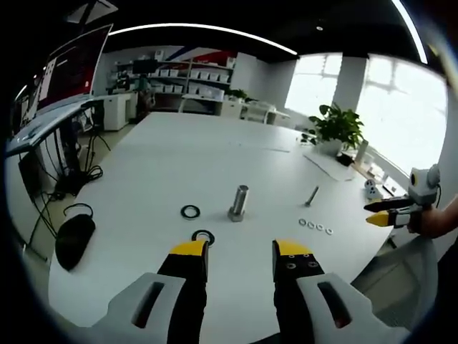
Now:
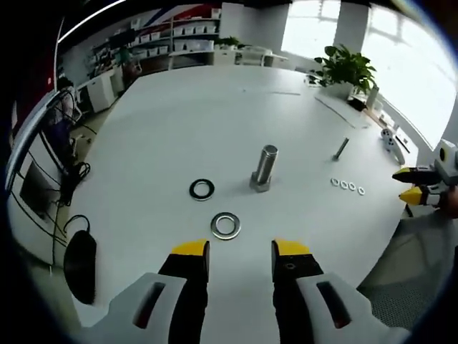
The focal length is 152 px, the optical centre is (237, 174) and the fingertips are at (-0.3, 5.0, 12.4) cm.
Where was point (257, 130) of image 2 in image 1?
[243, 178]
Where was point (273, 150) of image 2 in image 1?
[245, 189]
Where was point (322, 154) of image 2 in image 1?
[295, 200]
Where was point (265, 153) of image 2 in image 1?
[240, 190]
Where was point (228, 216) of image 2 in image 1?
[206, 233]
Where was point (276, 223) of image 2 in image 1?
[248, 246]
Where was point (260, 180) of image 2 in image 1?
[235, 212]
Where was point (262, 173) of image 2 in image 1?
[237, 207]
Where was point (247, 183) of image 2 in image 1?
[226, 213]
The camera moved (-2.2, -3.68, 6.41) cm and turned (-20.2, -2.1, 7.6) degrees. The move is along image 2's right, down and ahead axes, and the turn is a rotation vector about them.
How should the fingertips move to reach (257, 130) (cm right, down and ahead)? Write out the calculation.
Match in image 1: (243, 178)
Lens distortion: too large to triangulate
Depth by eye ≈ 31.7 cm
Right of the camera ≈ 4.3 cm
Down from the camera ≈ -9.5 cm
Offset = (right, down, depth) − fingertips = (4.3, -9.5, 31.7) − (-0.3, 5.0, 12.4) = (4.6, -14.5, 19.3) cm
Between the fingers? no
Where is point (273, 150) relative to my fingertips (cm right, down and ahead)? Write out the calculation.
Match in image 1: (245, 189)
Lens distortion: small
With the camera's turn undone = (245, 189) rotated by (20.2, 2.1, -7.6) degrees = (249, 133)
Shift in x = 249 − 273 = -24 px
Pixels from centre = 249 − 237 = 12 px
Depth = (focal length × move right − pixels from centre × move ahead) / shift = (152 × (-2.2) − 12 × 6.41) / (-24) = (-334.4 − 76.92) / (-24) = -411.32 / (-24) = 17.1 cm
Right of the camera = (x − centre x) × depth / focal length = (273 − 237) × 17.1 / 152 = 4.0 cm
Down from the camera = (y − centre y) × depth / focal length = (150 − 174) × 17.1 / 152 = -2.7 cm
Offset = (right, down, depth) − fingertips = (4.0, -2.7, 17.1) − (-0.3, 5.0, 12.4) = (4.3, -7.7, 4.7) cm
Between the fingers? no
